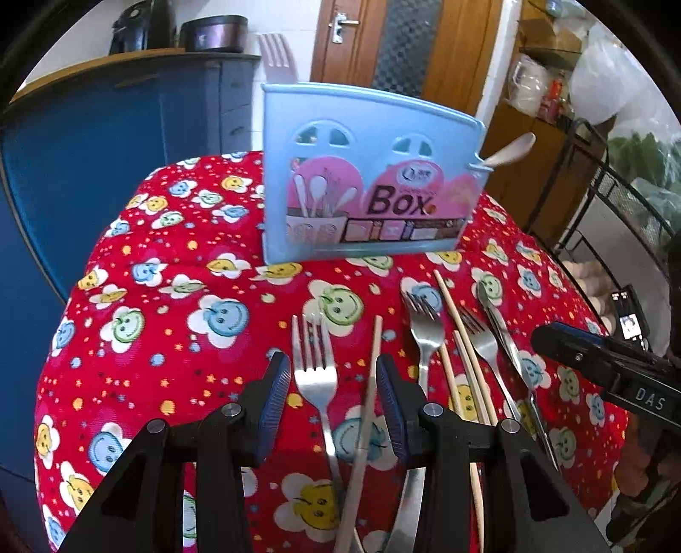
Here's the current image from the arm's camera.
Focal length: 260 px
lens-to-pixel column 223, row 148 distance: 92.4 cm.
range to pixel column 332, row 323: 16.7 cm.
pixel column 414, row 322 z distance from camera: 15.6 cm.
